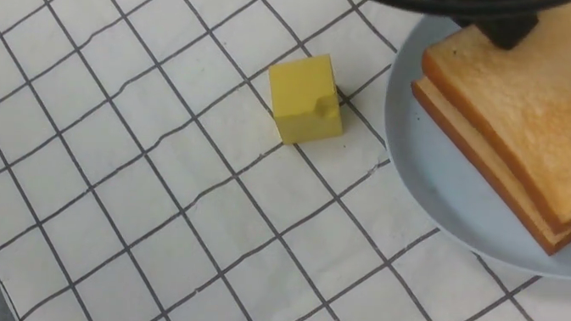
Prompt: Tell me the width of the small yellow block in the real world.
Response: 0.04 m

